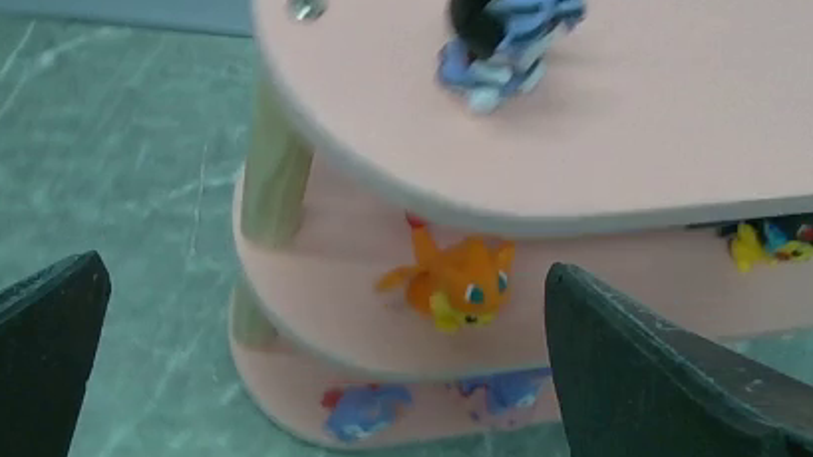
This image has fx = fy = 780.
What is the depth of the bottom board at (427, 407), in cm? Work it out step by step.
True span ~ 21.4 cm
Edges: (246, 384), (544, 423)
Apparent span = sqrt((544 - 246)**2 + (423 - 384)**2) = 301 px
Distance = focal length * true span / apparent span = 780 * 21.4 / 301 = 55.5 cm
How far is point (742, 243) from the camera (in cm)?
44.4
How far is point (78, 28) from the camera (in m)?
0.704
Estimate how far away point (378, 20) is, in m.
0.274
